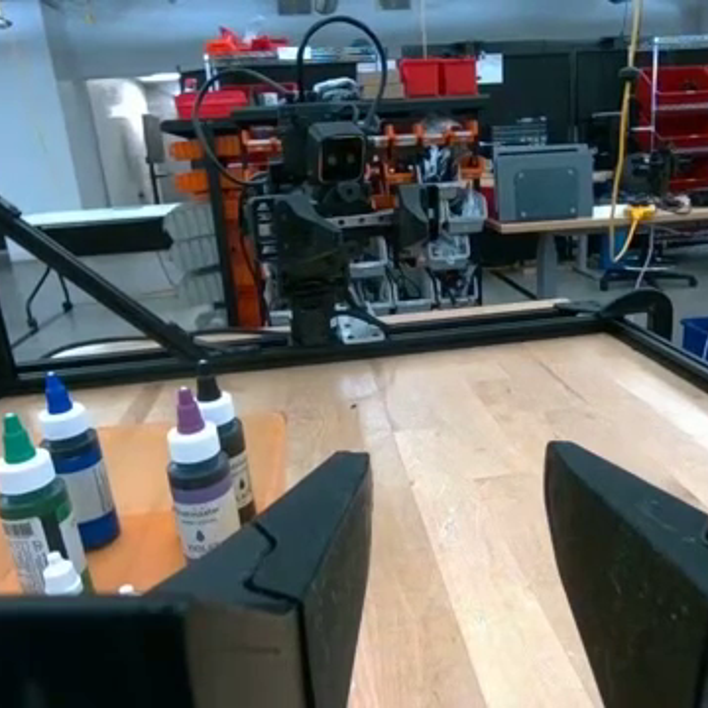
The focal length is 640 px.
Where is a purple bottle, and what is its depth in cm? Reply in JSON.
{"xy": [195, 482], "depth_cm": 36.0}
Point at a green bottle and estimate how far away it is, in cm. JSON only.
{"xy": [18, 516], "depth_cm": 29.7}
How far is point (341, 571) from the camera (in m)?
0.075
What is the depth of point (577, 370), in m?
0.672
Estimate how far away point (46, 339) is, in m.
3.289
